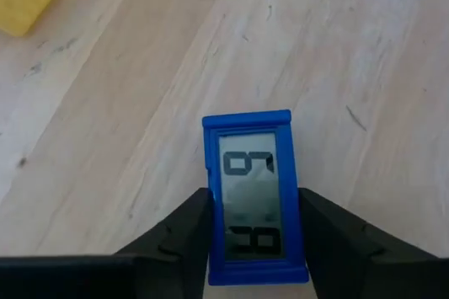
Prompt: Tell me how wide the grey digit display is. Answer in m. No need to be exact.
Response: Roughly 0.02 m

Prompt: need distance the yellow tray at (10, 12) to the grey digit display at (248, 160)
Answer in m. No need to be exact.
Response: Roughly 0.13 m

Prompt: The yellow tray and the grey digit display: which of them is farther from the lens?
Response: The yellow tray

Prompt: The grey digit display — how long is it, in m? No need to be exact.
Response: Roughly 0.04 m

